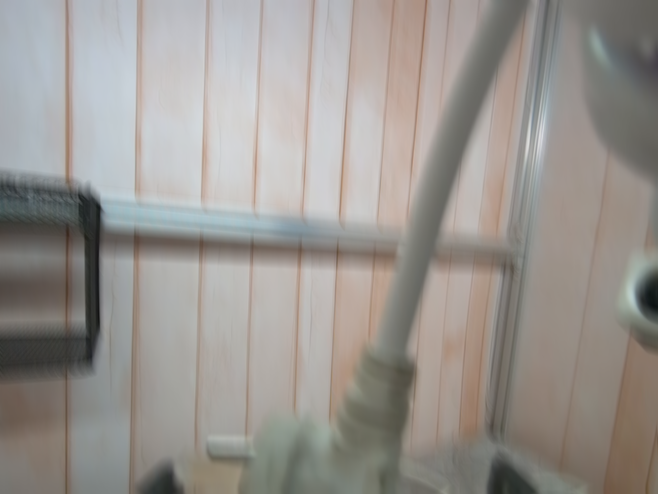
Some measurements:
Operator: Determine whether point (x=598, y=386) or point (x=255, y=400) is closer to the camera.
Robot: point (x=255, y=400)
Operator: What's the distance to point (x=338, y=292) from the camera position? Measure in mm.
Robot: 567 millimetres
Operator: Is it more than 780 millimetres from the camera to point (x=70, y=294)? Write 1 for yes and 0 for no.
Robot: 0
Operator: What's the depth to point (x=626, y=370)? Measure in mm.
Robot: 571 millimetres
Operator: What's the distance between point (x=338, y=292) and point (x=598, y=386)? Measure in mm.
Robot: 494 millimetres
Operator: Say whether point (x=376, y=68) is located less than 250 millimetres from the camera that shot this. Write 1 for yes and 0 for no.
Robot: 0
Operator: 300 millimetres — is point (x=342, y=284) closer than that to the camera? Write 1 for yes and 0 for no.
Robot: 0
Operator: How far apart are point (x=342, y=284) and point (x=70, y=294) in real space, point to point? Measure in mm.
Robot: 353 millimetres
